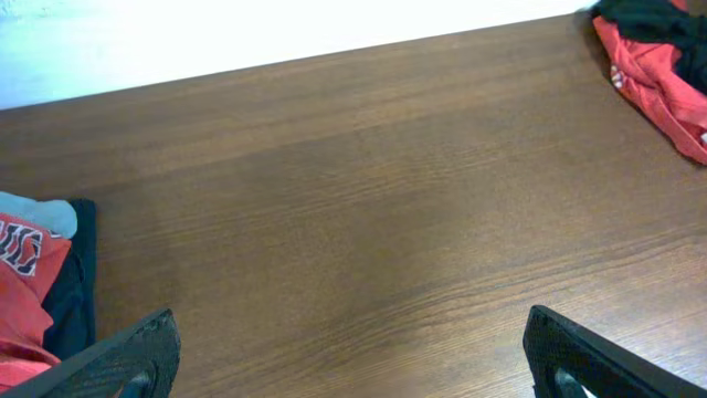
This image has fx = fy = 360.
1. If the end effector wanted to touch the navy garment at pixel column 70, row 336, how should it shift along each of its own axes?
10.5 in to the left, 7.5 in down, 6.8 in forward
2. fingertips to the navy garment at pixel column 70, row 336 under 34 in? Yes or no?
Yes
